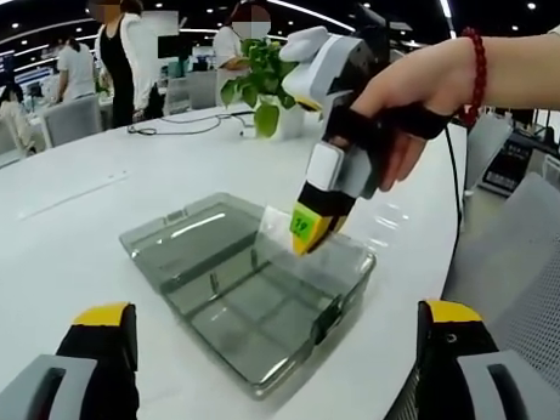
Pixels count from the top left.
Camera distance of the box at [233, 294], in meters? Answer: 0.241 meters
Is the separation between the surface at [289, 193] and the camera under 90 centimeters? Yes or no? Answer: yes
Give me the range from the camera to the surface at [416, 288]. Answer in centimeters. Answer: 24.8 centimeters
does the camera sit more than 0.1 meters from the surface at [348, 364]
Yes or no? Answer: yes
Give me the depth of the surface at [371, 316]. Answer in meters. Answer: 0.221 meters
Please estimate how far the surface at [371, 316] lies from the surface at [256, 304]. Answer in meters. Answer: 0.111 meters
